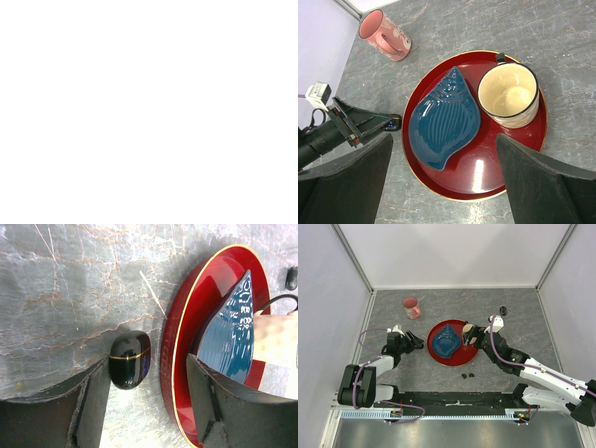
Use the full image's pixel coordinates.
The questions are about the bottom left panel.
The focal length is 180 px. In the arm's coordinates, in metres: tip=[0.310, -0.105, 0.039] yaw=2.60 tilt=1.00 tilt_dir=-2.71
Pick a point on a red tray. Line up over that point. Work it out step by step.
Red tray: pixel (173, 364)
Spot straight below the gripper: (148, 359)
Offset right in the picture: about 0.036 m
Offset up in the picture: about -0.011 m
Picture right, in the arm's axes = (cos(yaw), sin(yaw)) = (cos(2.60), sin(2.60)) = (-0.857, 0.516)
Picture up, in the arm's axes = (-sin(yaw), cos(yaw)) = (-0.516, -0.857)
Move = offset right * picture right + offset up * picture up = 0.036 * (-0.857, 0.516) + (-0.011) * (-0.516, -0.857) = (-0.025, 0.028) m
New position = tip + move = (0.310, -0.105) + (-0.025, 0.028) = (0.285, -0.077) m
Length of the move = sqrt((-0.025)^2 + 0.028^2) = 0.038 m
Lined up already (within 0.02 m)? 0.038 >= 0.02, so no
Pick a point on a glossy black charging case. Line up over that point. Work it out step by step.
Glossy black charging case: pixel (129, 359)
Spot straight below the gripper: (148, 359)
Offset right in the picture: about -0.021 m
Offset up in the picture: about 0.005 m
Picture right, in the arm's axes = (cos(yaw), sin(yaw)) = (cos(2.60), sin(2.60)) = (-0.857, 0.516)
Picture up, in the arm's axes = (-sin(yaw), cos(yaw)) = (-0.516, -0.857)
Move = offset right * picture right + offset up * picture up = -0.021 * (-0.857, 0.516) + 0.005 * (-0.516, -0.857) = (0.015, -0.015) m
New position = tip + move = (0.310, -0.105) + (0.015, -0.015) = (0.325, -0.120) m
Length of the move = sqrt(0.015^2 + (-0.015)^2) = 0.021 m
Lined up already (within 0.02 m)? 0.021 >= 0.02, so no
